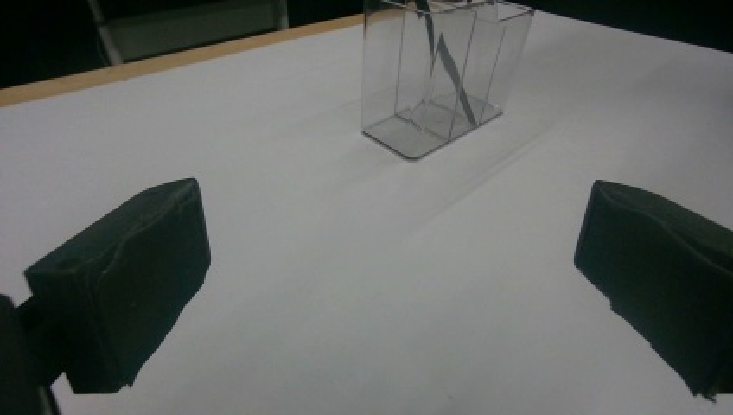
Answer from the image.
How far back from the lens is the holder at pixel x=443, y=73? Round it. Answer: 0.25 meters.
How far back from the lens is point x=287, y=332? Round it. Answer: 0.17 meters.
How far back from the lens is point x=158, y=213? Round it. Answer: 0.07 meters.
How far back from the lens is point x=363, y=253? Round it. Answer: 0.21 meters.
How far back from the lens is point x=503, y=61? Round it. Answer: 0.29 meters.
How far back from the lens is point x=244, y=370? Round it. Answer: 0.16 meters.
